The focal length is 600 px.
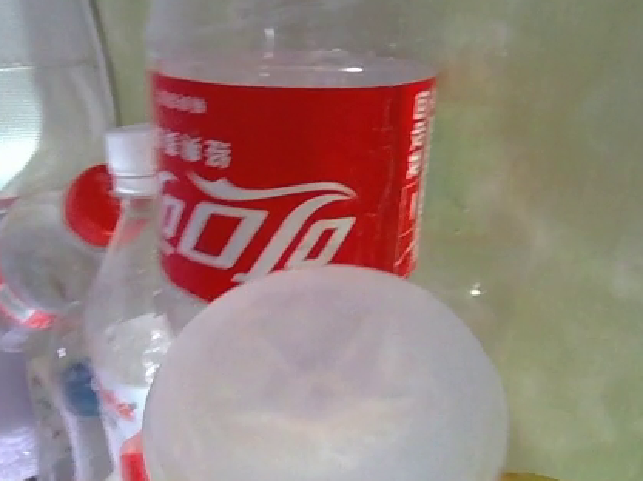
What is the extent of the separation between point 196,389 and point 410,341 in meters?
0.03

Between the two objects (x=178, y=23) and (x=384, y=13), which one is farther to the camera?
(x=178, y=23)

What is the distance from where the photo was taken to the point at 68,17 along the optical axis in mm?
259

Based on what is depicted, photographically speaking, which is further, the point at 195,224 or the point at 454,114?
the point at 454,114

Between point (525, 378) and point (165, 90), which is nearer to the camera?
point (165, 90)

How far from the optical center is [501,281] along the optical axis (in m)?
0.14

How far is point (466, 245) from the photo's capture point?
0.15 metres

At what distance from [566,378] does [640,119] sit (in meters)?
0.06

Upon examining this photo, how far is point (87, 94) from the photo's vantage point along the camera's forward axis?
0.871 ft

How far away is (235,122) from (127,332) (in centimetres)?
9.8

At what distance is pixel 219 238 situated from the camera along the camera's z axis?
11.5 cm

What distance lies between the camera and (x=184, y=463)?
0.275 ft

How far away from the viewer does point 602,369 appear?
0.419 feet

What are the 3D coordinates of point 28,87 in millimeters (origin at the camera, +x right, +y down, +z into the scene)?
(-124, -65, 249)

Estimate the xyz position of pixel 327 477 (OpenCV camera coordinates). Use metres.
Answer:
(0.001, 0.032, 0.081)

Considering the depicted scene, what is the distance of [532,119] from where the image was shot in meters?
0.13

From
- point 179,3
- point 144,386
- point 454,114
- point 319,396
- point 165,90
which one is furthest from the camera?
point 179,3

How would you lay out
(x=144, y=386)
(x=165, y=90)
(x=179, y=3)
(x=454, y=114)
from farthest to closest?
1. (x=179, y=3)
2. (x=144, y=386)
3. (x=454, y=114)
4. (x=165, y=90)

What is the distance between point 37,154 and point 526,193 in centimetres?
21.5

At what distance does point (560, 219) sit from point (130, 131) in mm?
115

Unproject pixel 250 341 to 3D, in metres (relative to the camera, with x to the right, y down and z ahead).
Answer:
(-0.011, 0.016, 0.094)

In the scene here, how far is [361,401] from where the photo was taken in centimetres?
8.7

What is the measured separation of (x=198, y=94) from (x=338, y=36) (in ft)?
0.22
